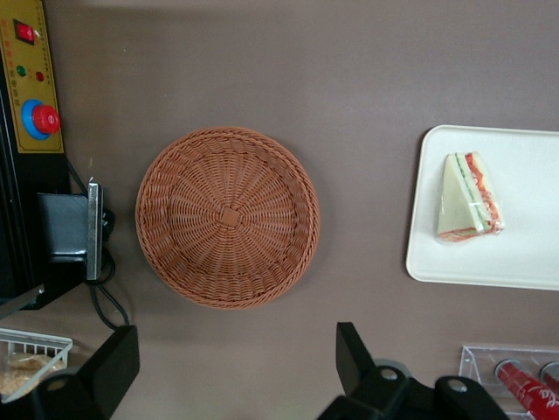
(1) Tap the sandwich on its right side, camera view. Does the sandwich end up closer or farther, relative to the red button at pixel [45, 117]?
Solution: closer
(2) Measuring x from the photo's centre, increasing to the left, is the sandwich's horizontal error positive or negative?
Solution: negative
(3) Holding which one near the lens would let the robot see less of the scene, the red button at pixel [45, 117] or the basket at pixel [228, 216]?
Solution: the basket
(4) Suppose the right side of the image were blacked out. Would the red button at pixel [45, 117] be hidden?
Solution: no
